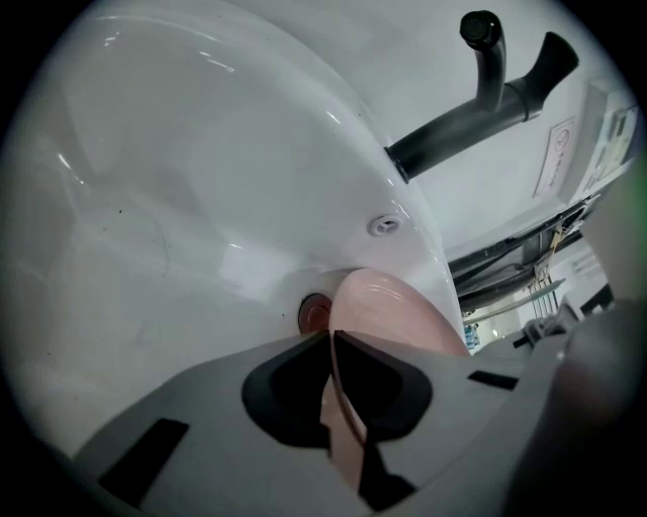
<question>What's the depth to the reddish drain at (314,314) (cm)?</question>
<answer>15.9 centimetres</answer>
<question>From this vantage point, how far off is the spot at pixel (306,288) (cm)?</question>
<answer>16.0 centimetres</answer>
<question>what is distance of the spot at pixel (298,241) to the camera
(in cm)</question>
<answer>13.4 centimetres</answer>
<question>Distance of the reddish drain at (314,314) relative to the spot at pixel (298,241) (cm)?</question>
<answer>8.1 centimetres</answer>
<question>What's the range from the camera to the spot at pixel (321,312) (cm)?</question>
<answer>16.6 centimetres</answer>
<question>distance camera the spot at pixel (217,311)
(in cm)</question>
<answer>9.4 centimetres</answer>
